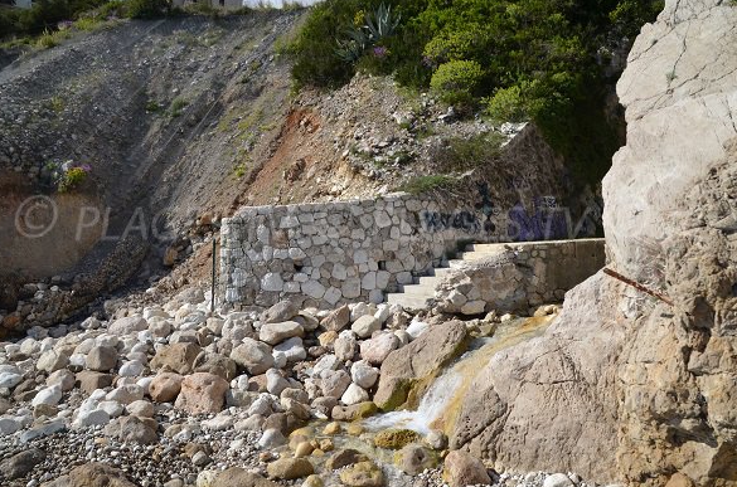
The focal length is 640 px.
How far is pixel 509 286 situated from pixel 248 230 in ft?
14.3

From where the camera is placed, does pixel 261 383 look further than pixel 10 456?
Yes

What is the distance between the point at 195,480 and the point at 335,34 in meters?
13.4

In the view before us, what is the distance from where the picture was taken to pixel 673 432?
4725 mm

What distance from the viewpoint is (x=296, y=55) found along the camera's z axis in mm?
18435

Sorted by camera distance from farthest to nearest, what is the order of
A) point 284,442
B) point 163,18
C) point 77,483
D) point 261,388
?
1. point 163,18
2. point 261,388
3. point 284,442
4. point 77,483

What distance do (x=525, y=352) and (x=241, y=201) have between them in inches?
387

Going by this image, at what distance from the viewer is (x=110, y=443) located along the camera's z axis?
6.53 meters

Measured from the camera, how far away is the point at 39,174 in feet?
52.2

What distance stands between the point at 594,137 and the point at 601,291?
867cm

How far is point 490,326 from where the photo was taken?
8.61 metres

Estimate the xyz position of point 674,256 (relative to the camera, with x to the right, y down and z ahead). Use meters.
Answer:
(2.08, 0.09, 4.35)

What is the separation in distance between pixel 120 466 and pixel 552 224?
9018 millimetres

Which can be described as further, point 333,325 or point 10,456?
point 333,325

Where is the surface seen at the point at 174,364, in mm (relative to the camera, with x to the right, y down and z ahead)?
(-2562, 1597, 8445)

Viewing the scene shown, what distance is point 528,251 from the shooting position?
9693 millimetres

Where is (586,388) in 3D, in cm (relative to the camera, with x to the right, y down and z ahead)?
(192, 128, 562)

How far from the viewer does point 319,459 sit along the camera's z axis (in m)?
6.21

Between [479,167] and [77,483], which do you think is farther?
[479,167]

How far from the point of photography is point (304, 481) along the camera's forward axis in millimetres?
5797

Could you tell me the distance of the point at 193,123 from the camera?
19.3 m

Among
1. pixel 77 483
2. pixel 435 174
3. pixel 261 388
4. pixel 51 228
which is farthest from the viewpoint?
pixel 51 228

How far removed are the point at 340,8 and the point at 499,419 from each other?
13966 mm
